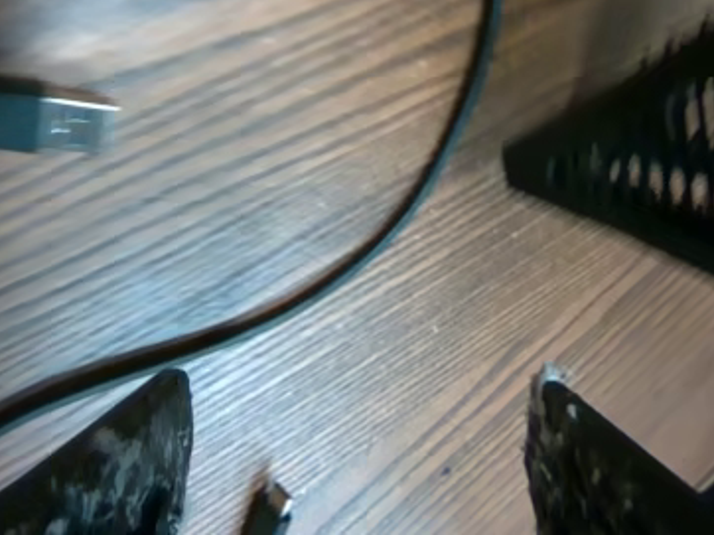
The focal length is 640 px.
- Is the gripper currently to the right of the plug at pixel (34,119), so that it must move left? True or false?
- True.
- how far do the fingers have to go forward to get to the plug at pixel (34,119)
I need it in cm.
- Roughly 5.3 cm.
